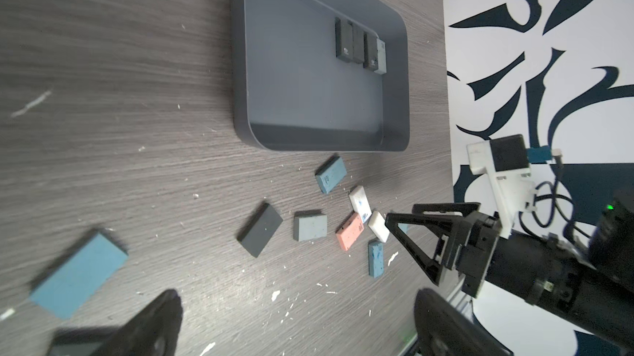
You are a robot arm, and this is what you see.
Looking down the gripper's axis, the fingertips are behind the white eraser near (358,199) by 22 cm.
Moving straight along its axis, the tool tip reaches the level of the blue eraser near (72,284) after 4 cm.
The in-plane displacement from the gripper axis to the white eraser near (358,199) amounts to 9 cm to the right and 10 cm down.
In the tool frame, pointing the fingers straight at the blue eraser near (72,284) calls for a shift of 14 cm to the left and 4 cm down.
